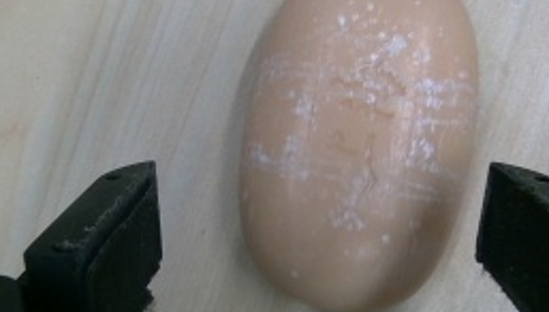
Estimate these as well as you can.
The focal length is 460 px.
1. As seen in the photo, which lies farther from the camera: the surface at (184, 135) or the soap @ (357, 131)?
The surface at (184, 135)
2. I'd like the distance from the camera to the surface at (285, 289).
Approximately 4.7 in
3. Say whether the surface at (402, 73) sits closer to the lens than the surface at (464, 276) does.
Yes
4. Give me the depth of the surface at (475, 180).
Approximately 5.2 in
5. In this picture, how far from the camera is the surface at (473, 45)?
Approximately 4.6 in
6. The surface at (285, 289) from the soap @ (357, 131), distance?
Approximately 1.7 in
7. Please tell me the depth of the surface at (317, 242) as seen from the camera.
Approximately 4.3 in
